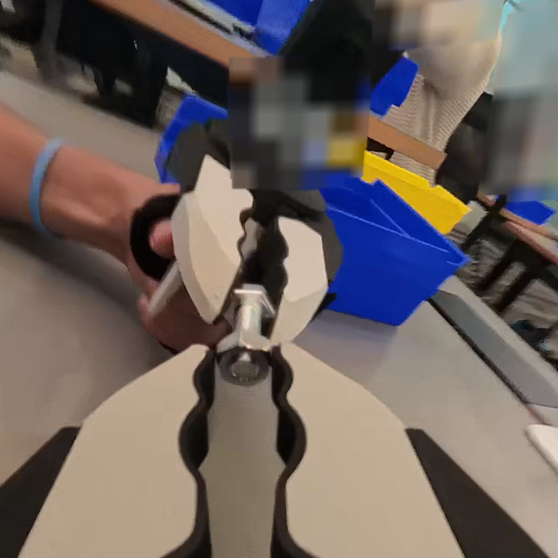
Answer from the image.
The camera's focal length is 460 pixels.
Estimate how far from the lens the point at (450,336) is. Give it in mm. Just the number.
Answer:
611
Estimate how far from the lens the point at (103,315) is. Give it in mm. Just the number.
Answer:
321
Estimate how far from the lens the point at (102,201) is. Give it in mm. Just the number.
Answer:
326
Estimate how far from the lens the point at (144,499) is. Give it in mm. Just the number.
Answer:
70
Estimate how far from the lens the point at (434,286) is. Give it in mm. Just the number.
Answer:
522
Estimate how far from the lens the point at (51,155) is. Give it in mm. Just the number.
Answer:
327
